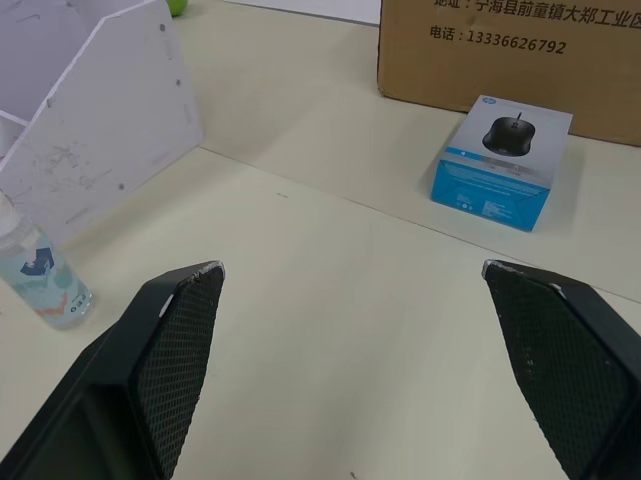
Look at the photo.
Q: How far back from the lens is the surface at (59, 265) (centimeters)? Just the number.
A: 23.5
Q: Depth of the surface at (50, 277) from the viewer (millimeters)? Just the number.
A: 230
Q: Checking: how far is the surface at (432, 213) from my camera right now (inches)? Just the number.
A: 13.3
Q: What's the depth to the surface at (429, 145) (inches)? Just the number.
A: 16.0
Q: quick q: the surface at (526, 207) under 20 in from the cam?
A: Yes.
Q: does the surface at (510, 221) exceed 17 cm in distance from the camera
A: Yes.
